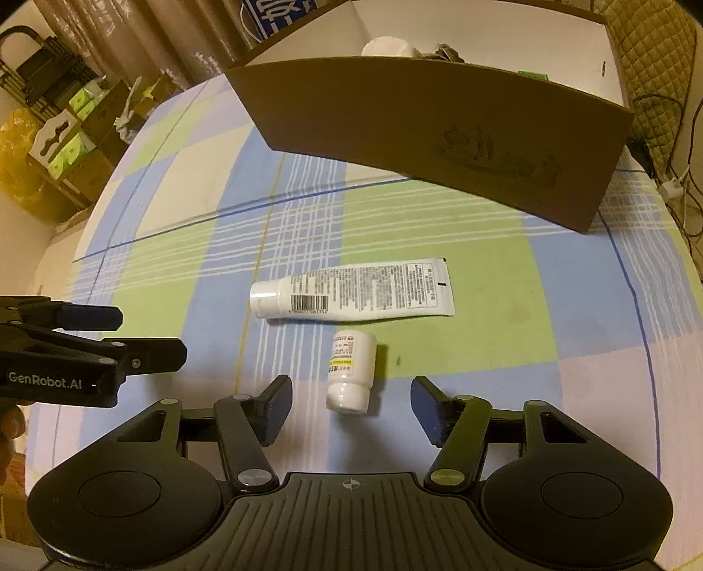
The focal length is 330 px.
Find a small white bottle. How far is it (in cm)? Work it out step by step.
Position in the image: (352, 361)
Edges: (346, 412), (356, 330)
Span in the image = sqrt((356 - 346)^2 + (412 - 330)^2) = 83 px
Actual span ≈ 4.9 cm
Depth = focal length * actual span / span in the image = 330 * 4.9 / 83 = 19.5 cm
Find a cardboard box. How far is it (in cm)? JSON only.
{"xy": [533, 145], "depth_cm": 17.0}
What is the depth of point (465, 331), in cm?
20.5
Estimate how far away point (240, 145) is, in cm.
37.7
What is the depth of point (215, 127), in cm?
42.6
